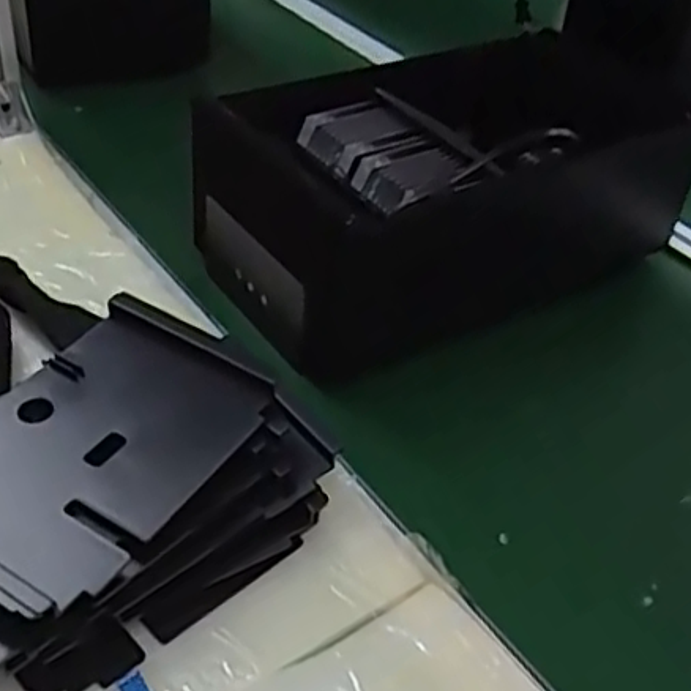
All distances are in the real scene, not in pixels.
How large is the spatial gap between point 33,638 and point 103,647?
4.9cm

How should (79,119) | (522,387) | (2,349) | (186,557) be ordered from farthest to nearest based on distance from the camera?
1. (79,119)
2. (522,387)
3. (2,349)
4. (186,557)

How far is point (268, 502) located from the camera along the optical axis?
0.480 meters

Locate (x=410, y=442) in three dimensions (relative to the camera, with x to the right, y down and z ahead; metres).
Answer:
(0.050, 0.075, 0.692)

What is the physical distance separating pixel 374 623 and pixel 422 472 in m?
0.250

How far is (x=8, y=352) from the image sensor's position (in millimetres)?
591

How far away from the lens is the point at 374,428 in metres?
0.676

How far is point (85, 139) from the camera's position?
1.009 metres

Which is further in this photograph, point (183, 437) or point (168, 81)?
point (168, 81)

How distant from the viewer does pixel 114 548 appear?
410 mm

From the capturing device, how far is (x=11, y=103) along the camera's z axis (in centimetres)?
84.9

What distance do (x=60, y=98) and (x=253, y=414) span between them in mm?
630

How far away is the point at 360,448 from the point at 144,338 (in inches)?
8.59

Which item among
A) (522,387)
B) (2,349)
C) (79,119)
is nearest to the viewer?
(2,349)

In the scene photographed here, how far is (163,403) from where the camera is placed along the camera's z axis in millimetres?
486

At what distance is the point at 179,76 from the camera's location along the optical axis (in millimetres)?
994

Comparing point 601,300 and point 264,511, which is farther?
point 601,300

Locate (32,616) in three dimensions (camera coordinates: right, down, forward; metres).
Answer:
(-0.132, 0.114, 0.373)

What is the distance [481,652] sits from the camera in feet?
1.486

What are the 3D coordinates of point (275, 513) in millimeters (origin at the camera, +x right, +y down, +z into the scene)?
(-38, 91, 483)

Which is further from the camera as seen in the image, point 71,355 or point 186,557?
point 71,355

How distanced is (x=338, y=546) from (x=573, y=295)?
325 mm

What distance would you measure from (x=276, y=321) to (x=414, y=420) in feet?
0.478
